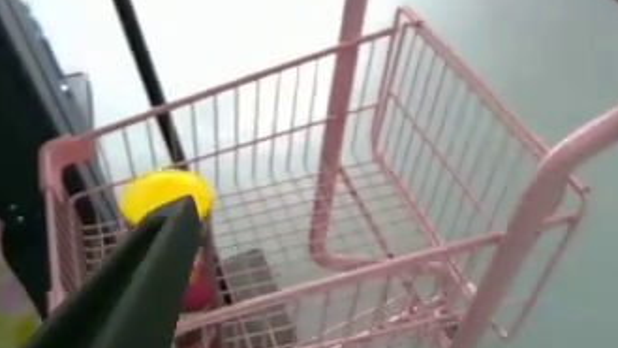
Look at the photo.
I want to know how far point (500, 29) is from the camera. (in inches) ~96.1 inches
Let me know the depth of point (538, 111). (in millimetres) ~2045 millimetres
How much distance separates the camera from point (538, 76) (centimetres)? ~219.6 centimetres
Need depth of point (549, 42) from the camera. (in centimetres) ~234.8 centimetres
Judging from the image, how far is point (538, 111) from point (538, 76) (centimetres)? ~21.4 centimetres
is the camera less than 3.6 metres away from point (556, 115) yes
